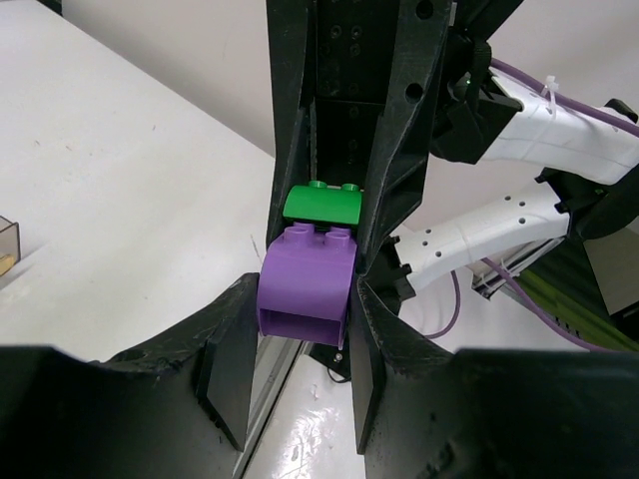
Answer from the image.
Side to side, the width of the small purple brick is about 0.03 m.
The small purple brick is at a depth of 0.14 m.
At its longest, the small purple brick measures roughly 0.04 m.
